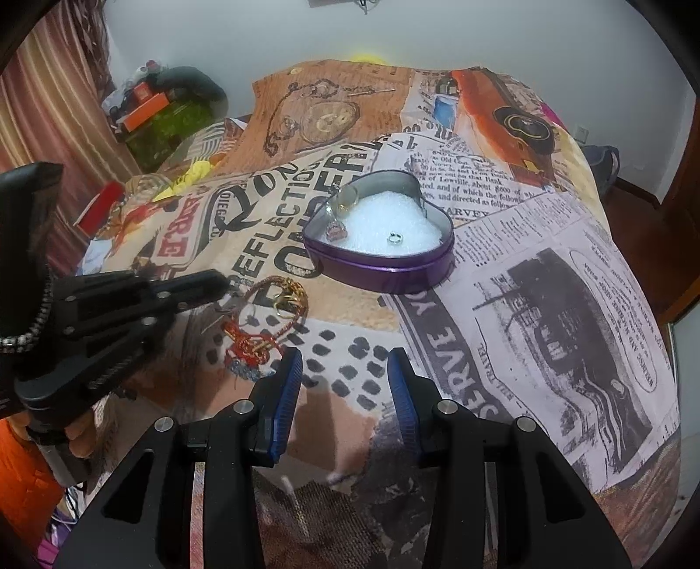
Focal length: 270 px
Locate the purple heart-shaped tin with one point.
(384, 274)
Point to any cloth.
(546, 263)
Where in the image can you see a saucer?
no saucer in this image
